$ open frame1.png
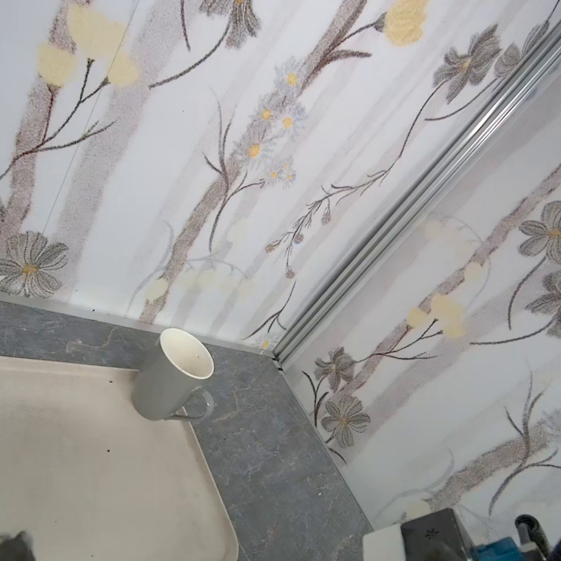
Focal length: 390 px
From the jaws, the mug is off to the left as seen in the photo.
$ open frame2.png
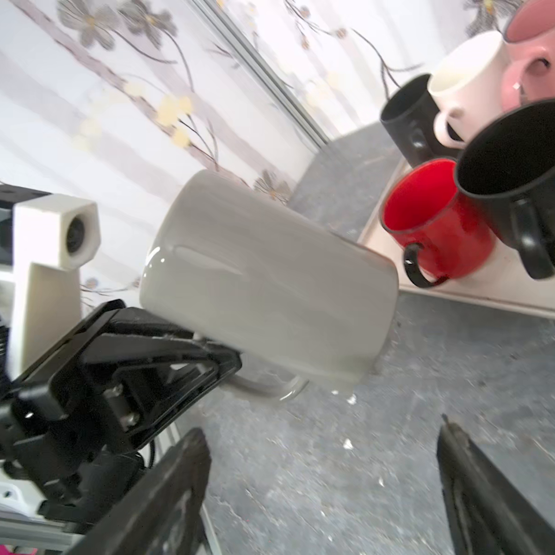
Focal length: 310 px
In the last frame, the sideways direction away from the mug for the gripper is left.
